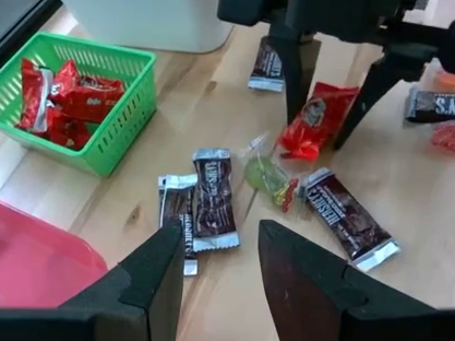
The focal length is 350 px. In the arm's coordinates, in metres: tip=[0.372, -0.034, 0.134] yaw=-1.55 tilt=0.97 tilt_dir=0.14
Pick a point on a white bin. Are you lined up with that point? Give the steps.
White bin: at (151, 15)
Where the gripper would land if it went straight down: (245, 328)
Gap right in the picture ≈ -0.065 m
Gap up in the picture ≈ 0.278 m
Picture right, in the arm's axes = (cos(yaw), sin(yaw)) = (cos(-1.55), sin(-1.55)) = (0.021, -1.000)
Picture up, in the arm's axes = (-sin(yaw), cos(yaw)) = (1.000, 0.021)
Move = gap right × picture right + gap up × picture up = -0.065 × (0.021, -1.000) + 0.278 × (1.000, 0.021) = (0.277, 0.071) m
Goal = tip + move = (0.372, -0.034) + (0.277, 0.071) = (0.649, 0.037) m
Length of the move = √(0.277² + 0.071²) = 0.286 m
Lined up (within 0.02 m)? 0.286 ≥ 0.02, so no
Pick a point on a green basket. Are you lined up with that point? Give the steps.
Green basket: at (112, 61)
Where the gripper would land if it went straight down: (245, 328)
Gap right in the picture ≈ -0.100 m
Gap up in the picture ≈ 0.224 m
Picture right, in the arm's axes = (cos(yaw), sin(yaw)) = (cos(-1.55), sin(-1.55)) = (0.021, -1.000)
Picture up, in the arm's axes = (-sin(yaw), cos(yaw)) = (1.000, 0.021)
Move = gap right × picture right + gap up × picture up = -0.100 × (0.021, -1.000) + 0.224 × (1.000, 0.021) = (0.222, 0.105) m
Goal = tip + move = (0.372, -0.034) + (0.222, 0.105) = (0.594, 0.071) m
Length of the move = √(0.222² + 0.105²) = 0.246 m
Lined up (within 0.02 m)? 0.246 ≥ 0.02, so no
